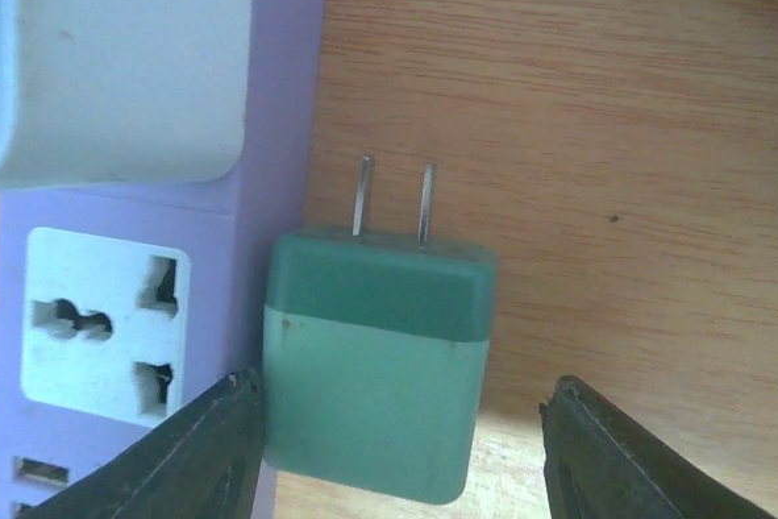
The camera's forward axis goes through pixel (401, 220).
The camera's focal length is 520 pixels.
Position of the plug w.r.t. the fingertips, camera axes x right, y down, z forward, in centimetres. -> (-0.5, -1.0, -0.7)
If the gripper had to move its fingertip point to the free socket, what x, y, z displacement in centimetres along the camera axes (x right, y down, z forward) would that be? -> (-5.6, -1.3, 0.1)
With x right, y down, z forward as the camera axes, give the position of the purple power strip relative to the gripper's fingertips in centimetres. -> (-2.3, -6.1, 0.4)
